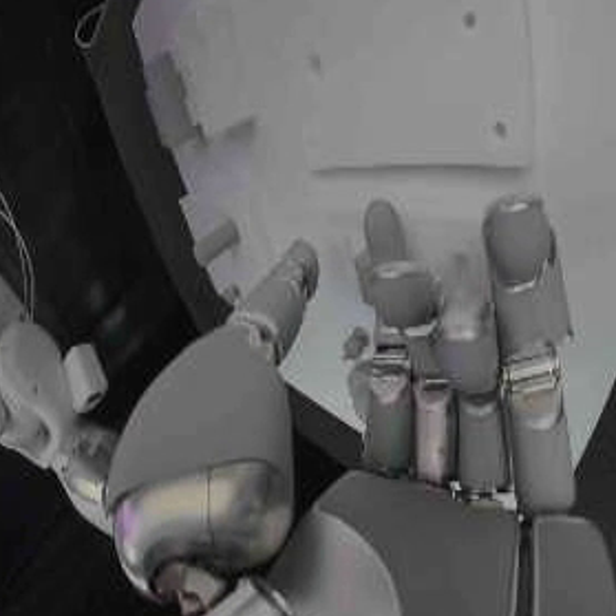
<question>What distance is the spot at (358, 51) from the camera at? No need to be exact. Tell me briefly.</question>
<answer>4 inches, roughly.</answer>
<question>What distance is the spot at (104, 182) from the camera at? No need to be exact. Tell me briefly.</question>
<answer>24 inches, roughly.</answer>
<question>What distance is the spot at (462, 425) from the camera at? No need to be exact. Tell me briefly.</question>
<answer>3 inches, roughly.</answer>
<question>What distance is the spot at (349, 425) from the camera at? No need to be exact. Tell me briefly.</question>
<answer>13 inches, roughly.</answer>
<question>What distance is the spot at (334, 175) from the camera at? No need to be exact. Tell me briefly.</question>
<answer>6 inches, roughly.</answer>
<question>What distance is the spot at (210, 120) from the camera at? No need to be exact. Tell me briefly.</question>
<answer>7 inches, roughly.</answer>
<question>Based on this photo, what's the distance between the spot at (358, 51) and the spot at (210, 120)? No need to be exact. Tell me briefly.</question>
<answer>Looks like 5 inches.</answer>
